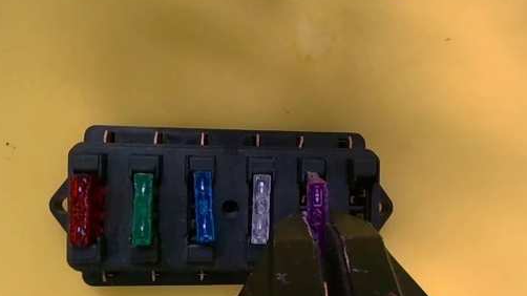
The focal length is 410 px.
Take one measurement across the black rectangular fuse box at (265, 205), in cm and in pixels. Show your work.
Real size ≈ 10.8 cm
Edges: (50, 205), (392, 205)
Size in pixels = 392 − 50 = 342 px
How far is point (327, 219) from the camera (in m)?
0.099
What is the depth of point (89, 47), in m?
0.136
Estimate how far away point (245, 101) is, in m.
0.145
